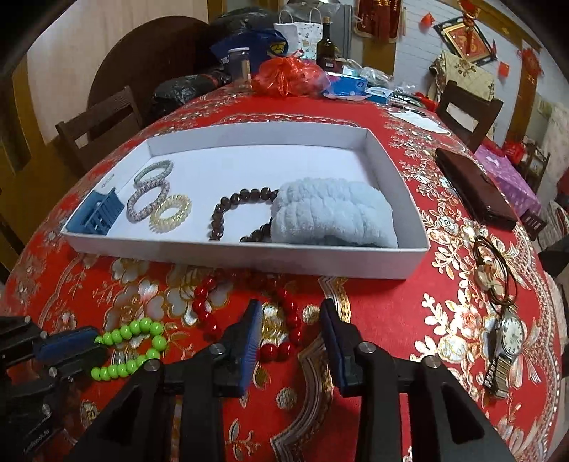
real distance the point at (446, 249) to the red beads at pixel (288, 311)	15 centimeters.
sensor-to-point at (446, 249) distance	16 centimeters.
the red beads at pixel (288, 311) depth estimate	13 centimeters.
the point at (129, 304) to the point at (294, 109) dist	47 centimeters.
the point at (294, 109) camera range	41 centimeters.
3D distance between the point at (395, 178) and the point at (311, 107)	37 centimeters.
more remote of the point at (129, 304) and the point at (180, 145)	The point at (180, 145).
